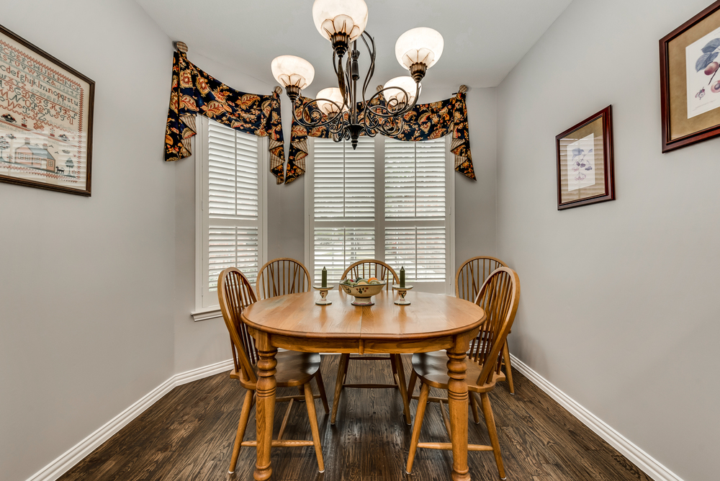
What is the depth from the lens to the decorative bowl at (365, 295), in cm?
168.9
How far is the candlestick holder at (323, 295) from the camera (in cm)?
175.5
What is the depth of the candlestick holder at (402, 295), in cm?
174.4
